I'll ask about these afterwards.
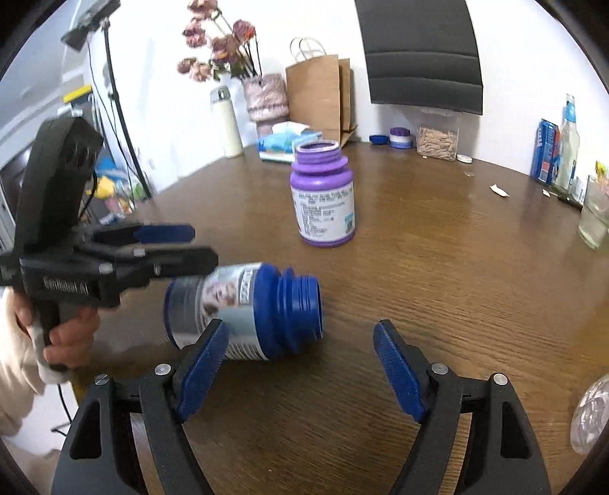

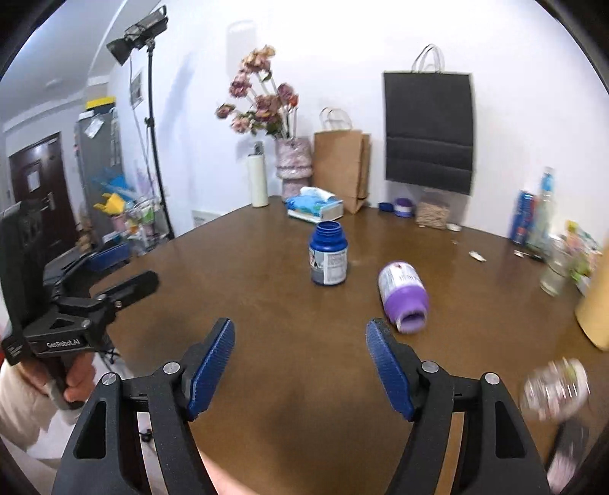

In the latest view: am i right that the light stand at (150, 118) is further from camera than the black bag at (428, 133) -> yes
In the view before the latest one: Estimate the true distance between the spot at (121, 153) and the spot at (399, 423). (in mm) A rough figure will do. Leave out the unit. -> 2523
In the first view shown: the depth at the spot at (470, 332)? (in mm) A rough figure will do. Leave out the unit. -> 137
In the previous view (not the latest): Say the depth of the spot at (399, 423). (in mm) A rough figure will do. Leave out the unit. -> 104
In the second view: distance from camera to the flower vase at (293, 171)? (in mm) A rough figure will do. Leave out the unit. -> 758
